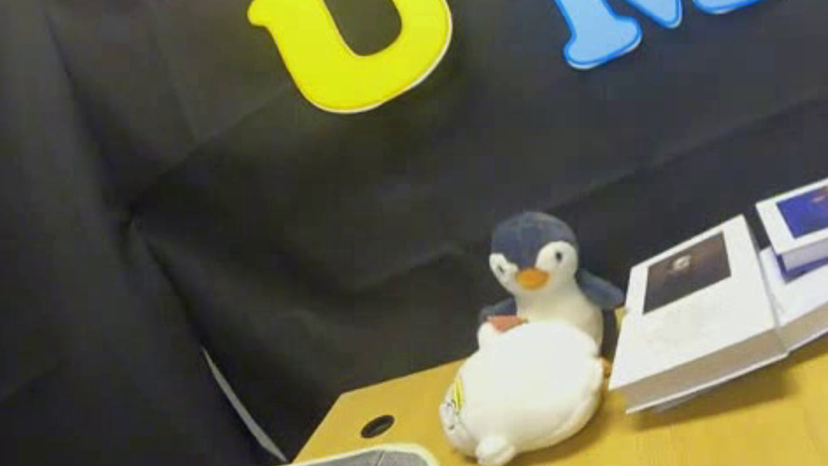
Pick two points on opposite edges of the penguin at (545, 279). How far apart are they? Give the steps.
Real size: about 14.8 cm
Endpoints: (493, 273), (616, 288)
Apparent size = sqrt((616 - 493)^2 + (288 - 273)^2) = 124 px
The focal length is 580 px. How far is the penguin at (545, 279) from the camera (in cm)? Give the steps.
Depth = focal length * real size / apparent size = 580 * 14.8 / 124 = 69.2 cm
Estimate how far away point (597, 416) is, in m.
0.58
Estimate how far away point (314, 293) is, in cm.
102.7
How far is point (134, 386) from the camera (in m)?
0.93
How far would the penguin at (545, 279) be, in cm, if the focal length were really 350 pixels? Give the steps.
Depth = focal length * real size / apparent size = 350 * 14.8 / 124 = 41.8 cm
